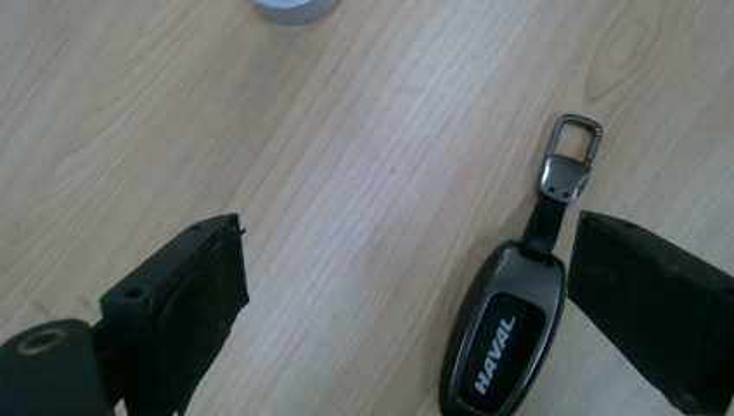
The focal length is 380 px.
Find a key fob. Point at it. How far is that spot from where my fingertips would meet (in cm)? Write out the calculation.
Where the fingertips would meet: pixel (399, 233), depth ≈ 11.4 cm
Key fob: pixel (506, 325), depth ≈ 16.4 cm
Forward = object depth − fingertip depth = 16.4 − 11.4 = 5.0 cm
Right of the fingertips ≈ 5.1 cm
Down from the fingertips ≈ 4.4 cm
Total distance = √(forward² + right² + down²) = √(5.0² + 5.1² + 4.4²) = 8.4 cm
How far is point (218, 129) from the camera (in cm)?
20.7
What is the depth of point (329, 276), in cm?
19.4
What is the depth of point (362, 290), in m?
0.191
